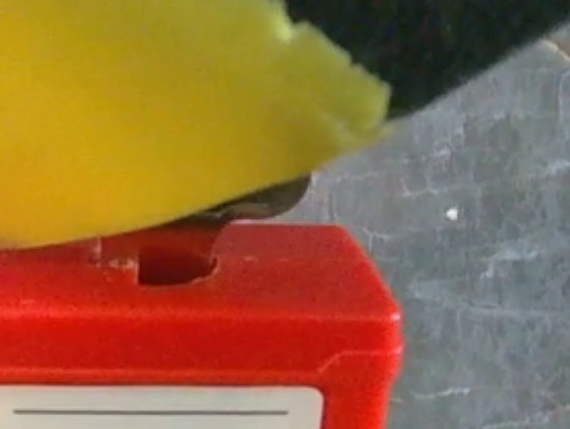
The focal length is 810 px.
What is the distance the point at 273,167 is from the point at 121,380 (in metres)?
0.03

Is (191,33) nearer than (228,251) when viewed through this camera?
Yes

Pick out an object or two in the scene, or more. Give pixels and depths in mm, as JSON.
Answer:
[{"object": "key", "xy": [253, 202], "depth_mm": 50}]

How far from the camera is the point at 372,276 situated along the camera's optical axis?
69 millimetres

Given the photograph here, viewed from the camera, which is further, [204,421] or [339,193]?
[339,193]

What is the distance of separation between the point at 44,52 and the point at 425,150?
17.8 centimetres

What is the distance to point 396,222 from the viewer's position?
0.20 meters

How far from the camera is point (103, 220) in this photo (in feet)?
0.18

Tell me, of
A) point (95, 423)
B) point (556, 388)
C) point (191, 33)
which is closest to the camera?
point (191, 33)

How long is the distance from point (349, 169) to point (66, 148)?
0.17 m

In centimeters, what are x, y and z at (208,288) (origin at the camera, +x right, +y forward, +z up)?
(-0.6, 6.4, -0.6)

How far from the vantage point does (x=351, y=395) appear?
0.06m

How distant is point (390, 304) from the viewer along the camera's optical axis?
0.07 metres

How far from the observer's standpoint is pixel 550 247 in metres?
0.20

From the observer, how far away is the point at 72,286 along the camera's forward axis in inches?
2.41

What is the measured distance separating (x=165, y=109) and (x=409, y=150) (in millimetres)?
174

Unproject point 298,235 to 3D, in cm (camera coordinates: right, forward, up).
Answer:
(0.1, 7.6, -0.2)

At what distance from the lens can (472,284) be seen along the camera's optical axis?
19.9 cm
